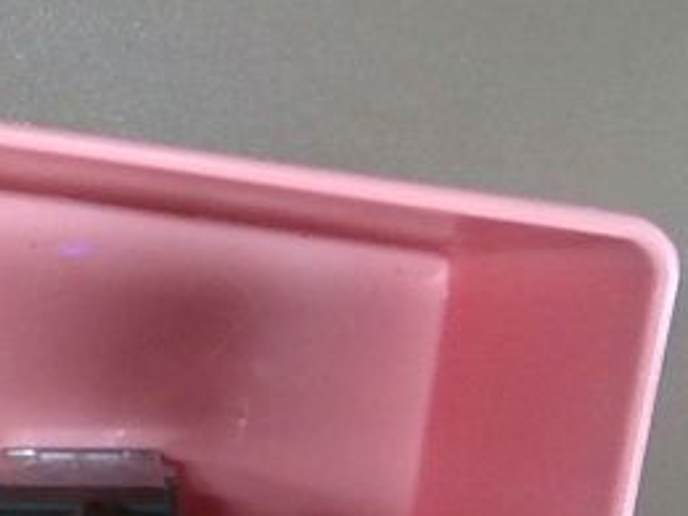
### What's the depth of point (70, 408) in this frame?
It's about 20.5 centimetres away.

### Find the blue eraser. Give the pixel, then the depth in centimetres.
I'd need a view that shows the blue eraser, and this one doesn't.

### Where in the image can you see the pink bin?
(144, 302)

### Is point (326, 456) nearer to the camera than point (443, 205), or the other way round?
The closer one is point (443, 205).

